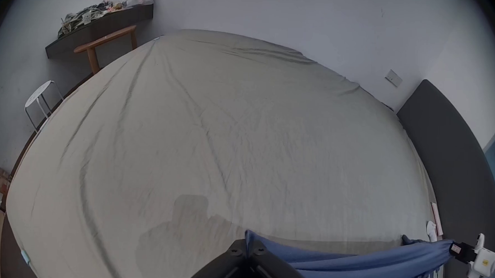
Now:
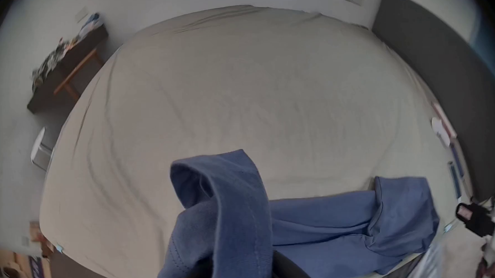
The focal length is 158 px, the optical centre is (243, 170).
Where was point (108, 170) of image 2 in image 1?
[111, 203]
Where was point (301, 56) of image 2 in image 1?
[348, 141]
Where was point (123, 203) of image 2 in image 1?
[130, 264]
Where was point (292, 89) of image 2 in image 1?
[339, 183]
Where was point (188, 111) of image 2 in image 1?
[237, 174]
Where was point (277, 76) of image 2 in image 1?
[329, 162]
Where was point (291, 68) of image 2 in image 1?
[340, 156]
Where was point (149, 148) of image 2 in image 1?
[178, 204]
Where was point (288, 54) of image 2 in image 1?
[338, 135]
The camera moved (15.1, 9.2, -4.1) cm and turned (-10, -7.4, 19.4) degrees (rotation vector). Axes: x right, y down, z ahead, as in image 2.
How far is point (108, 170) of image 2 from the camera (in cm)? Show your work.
Match in image 1: (111, 203)
Lens distortion: too large to triangulate
Estimated depth ≈ 30.1 cm
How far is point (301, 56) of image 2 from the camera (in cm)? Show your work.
Match in image 1: (348, 141)
Lens distortion: too large to triangulate
Estimated depth ≈ 42.6 cm
